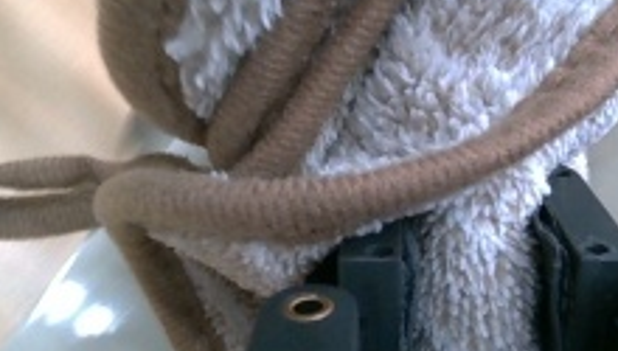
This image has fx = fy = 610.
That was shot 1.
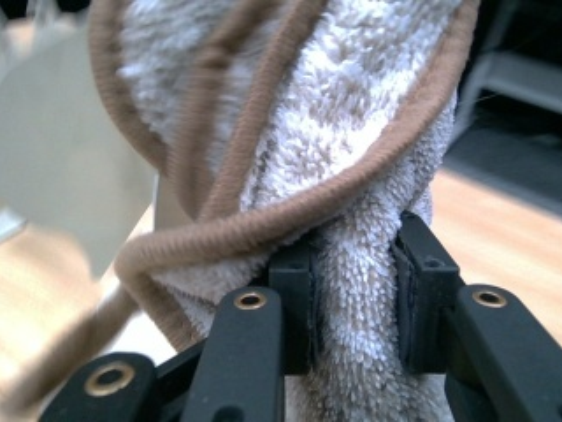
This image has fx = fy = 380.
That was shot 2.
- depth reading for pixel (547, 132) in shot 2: 182.1 cm
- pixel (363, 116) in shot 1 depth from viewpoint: 8.3 cm
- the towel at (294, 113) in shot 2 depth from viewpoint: 8.3 cm
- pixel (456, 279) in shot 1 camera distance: 7.8 cm
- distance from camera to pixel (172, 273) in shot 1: 9.2 cm
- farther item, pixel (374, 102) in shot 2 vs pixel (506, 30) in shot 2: pixel (506, 30) in shot 2
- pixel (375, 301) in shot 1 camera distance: 7.3 cm
